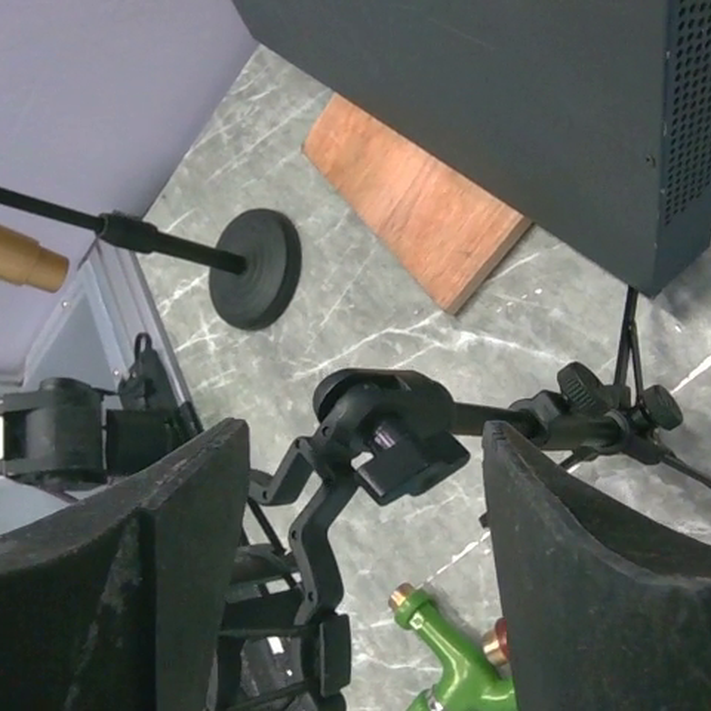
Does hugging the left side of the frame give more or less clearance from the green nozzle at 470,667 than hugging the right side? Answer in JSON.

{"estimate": "more"}

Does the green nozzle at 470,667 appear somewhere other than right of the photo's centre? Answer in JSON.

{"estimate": "no"}

